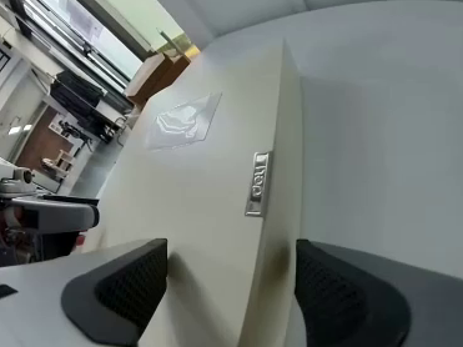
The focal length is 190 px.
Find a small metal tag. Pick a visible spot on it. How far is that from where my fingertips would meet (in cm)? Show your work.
Where the fingertips would meet: pixel (213, 238), depth ≈ 10.7 cm
Small metal tag: pixel (256, 180), depth ≈ 10.4 cm
Forward = object depth − fingertip depth = 10.4 − 10.7 = -0.3 cm
Right of the fingertips ≈ 2.4 cm
Down from the fingertips ≈ -3.6 cm
Total distance = √(forward² + right² + down²) = √((-0.3)² + 2.4² + (-3.6)²) = 4.3 cm
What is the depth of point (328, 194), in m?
0.13
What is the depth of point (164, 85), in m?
0.61
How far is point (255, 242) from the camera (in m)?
0.09
